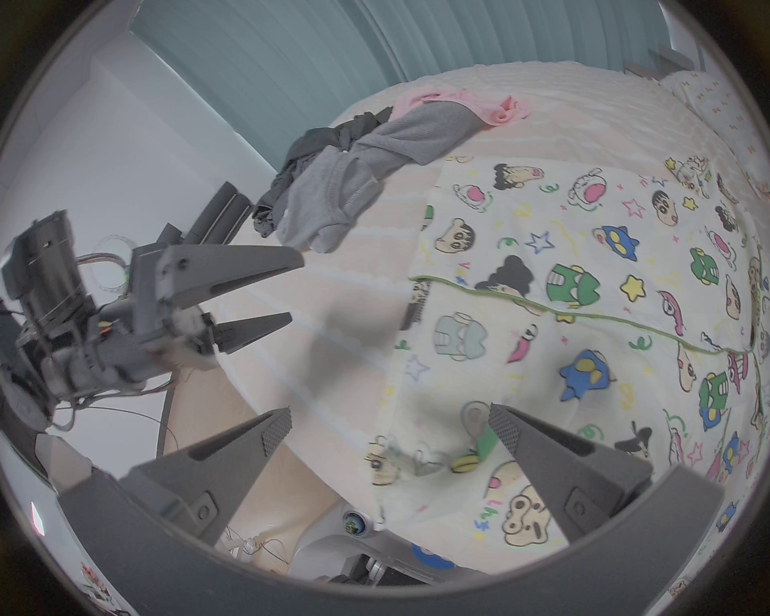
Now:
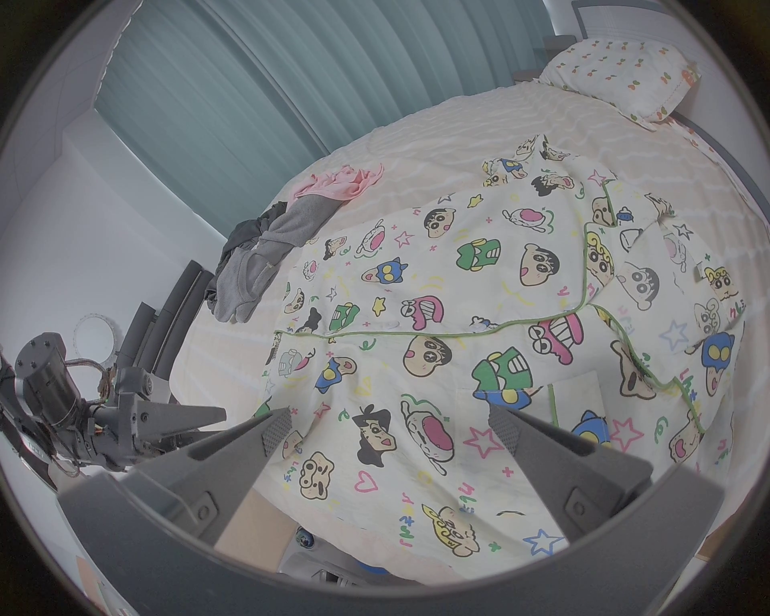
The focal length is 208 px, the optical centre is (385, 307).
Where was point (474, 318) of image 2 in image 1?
[702, 334]
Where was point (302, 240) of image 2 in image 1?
[430, 156]
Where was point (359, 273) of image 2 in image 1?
[585, 228]
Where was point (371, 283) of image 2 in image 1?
[607, 249]
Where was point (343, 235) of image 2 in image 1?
[532, 165]
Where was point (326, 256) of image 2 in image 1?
[500, 186]
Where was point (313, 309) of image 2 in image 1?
[513, 258]
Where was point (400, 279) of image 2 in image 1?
[633, 257]
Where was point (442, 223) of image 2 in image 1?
[669, 211]
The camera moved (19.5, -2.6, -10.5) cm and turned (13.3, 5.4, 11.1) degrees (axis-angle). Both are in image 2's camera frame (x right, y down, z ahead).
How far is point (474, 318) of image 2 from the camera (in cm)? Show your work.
In image 1: (702, 334)
Lens distortion: too large to triangulate
Depth ≈ 18.2 cm
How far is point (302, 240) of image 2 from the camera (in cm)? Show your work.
In image 1: (430, 156)
Lens distortion: too large to triangulate
Depth ≈ 45.9 cm
